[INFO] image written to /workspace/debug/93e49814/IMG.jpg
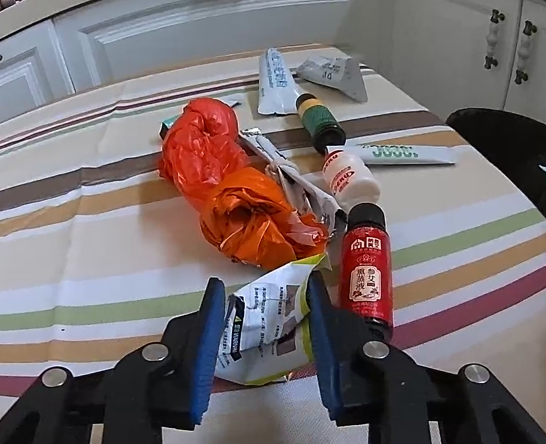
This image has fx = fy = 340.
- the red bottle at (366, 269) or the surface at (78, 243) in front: the red bottle at (366, 269)
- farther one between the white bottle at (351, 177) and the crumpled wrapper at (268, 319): the white bottle
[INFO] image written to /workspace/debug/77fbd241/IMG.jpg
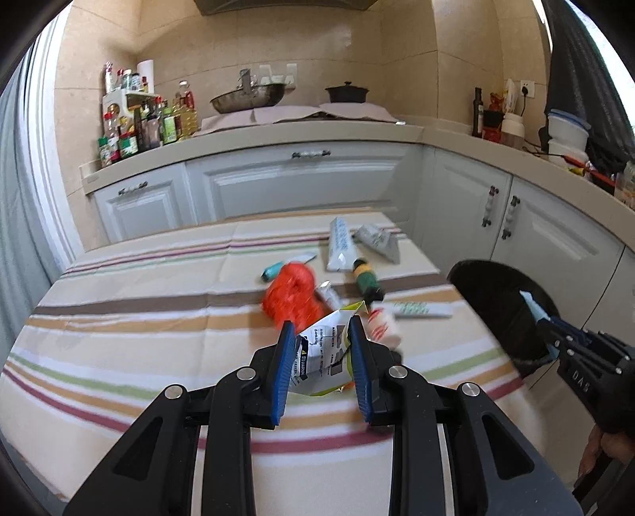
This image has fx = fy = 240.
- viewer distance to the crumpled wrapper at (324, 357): 4.4 inches
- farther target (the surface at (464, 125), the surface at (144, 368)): the surface at (464, 125)
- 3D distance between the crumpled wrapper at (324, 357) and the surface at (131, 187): 32.5 inches
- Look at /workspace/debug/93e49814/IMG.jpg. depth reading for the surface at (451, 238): 6.7 inches
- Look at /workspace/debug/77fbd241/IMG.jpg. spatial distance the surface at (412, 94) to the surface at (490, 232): 30.1 inches
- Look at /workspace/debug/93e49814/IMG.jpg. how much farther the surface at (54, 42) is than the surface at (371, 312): 16.7 inches
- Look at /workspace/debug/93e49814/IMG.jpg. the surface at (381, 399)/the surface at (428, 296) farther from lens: the surface at (428, 296)
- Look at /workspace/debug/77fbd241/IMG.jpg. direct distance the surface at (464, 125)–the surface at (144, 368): 47.9 inches
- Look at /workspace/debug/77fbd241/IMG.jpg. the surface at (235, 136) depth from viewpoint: 23.8 inches
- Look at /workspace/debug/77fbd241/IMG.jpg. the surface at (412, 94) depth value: 33.7 inches
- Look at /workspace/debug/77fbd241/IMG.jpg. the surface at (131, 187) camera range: 22.7 inches
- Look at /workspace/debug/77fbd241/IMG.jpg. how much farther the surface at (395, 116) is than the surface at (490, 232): 19.5 inches
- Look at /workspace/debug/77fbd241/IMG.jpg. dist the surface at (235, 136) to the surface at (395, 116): 34.4 inches
